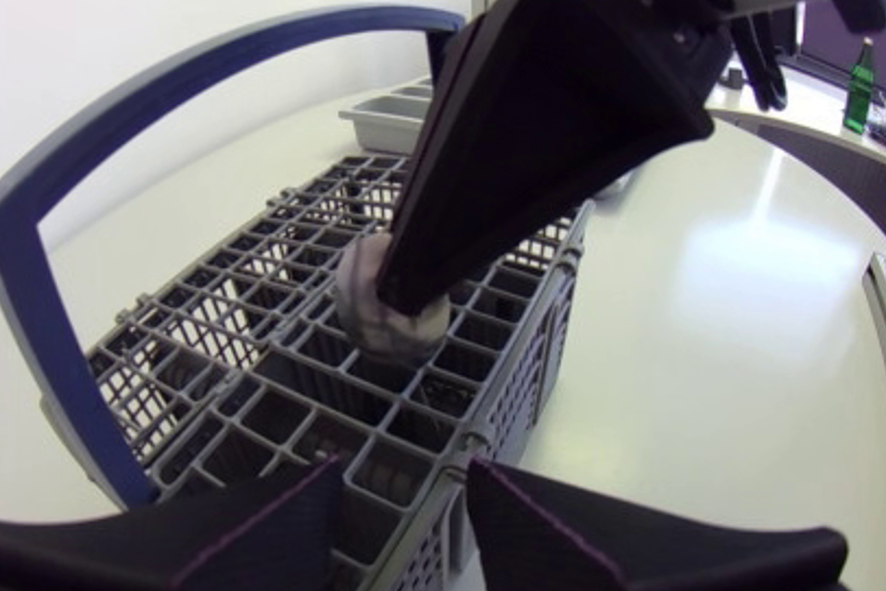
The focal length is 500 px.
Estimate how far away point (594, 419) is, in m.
0.27
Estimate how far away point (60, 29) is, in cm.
40.9
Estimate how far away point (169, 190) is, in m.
0.58
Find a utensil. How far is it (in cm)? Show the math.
Position in the image: (398, 321)
Endpoints: (341, 256), (431, 352)
Span in pixels = √((431 - 341)² + (352 - 256)²) = 132 px
Actual span ≈ 3.9 cm
Distance = focal length × actual span / span in pixels = 500 × 3.9 / 132 = 14.8 cm
